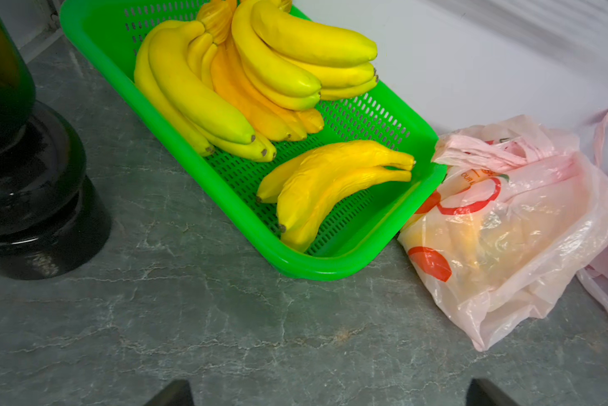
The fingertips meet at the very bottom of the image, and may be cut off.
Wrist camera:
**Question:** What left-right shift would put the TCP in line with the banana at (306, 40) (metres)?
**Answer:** 0.016 metres left

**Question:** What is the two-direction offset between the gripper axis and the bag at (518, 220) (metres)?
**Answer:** 0.204 metres right and 0.030 metres down

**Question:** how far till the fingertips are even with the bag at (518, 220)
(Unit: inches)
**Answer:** around 8.1 inches

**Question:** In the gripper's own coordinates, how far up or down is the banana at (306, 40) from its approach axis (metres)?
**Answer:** 0.127 metres up

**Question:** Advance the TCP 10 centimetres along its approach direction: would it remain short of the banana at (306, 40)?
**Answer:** yes

